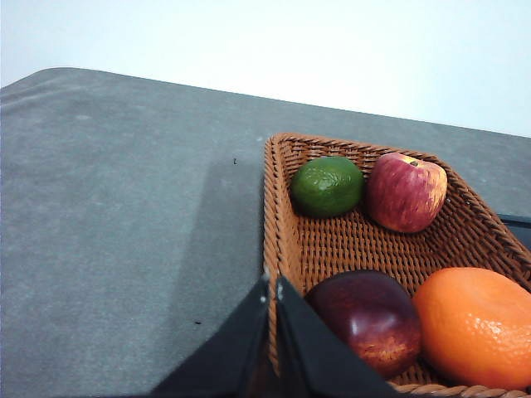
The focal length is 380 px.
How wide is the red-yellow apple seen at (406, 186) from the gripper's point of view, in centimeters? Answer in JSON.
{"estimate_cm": 6.7}
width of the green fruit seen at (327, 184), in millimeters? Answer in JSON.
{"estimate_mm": 70}
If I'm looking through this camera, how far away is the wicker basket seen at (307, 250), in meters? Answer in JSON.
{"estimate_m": 0.322}
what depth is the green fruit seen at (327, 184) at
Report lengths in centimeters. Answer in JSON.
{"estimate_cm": 33.7}
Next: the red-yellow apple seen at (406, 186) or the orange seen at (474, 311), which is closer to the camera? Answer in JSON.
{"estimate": "orange"}
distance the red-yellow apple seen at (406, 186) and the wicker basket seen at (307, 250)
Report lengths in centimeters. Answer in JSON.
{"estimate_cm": 10.5}
